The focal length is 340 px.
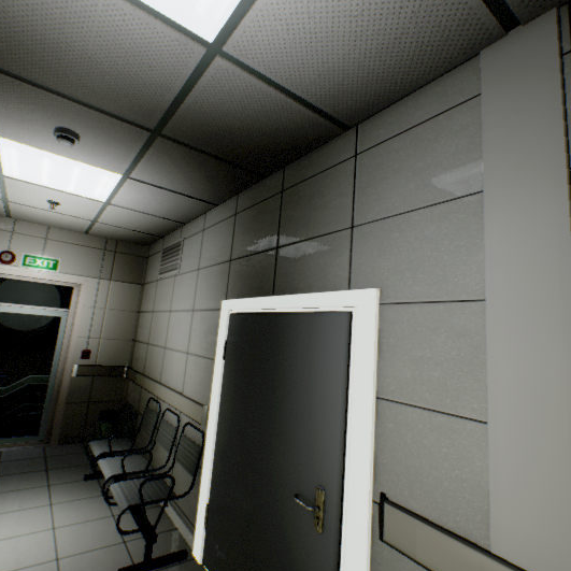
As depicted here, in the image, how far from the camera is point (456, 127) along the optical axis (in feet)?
5.45

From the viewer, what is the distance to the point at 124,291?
6.02m

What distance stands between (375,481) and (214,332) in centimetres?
215

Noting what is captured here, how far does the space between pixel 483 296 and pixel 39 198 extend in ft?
15.7

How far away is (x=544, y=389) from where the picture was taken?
121cm

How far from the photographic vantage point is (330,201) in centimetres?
234

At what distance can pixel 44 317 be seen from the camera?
215 inches

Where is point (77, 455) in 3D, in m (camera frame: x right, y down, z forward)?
(-2.95, 2.40, 4.99)

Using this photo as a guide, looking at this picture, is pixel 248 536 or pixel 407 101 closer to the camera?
pixel 407 101

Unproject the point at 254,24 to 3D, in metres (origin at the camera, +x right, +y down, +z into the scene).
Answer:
(-0.14, -1.20, 1.54)

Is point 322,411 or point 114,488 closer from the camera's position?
point 322,411

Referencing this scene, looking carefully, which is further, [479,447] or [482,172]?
[482,172]

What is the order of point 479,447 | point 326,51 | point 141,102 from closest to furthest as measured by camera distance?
point 479,447 < point 326,51 < point 141,102

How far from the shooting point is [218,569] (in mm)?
2681

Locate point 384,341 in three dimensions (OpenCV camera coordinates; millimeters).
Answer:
(520, 292, 1819)

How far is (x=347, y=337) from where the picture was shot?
6.49 ft

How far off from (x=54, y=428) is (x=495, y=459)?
20.0 ft

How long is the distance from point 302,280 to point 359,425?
3.39 feet

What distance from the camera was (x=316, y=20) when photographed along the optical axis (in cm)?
150

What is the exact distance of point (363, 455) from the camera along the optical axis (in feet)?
5.80

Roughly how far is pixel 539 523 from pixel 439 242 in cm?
111

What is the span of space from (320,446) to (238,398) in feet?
3.31

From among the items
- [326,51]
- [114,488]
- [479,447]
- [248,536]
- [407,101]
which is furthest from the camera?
[114,488]
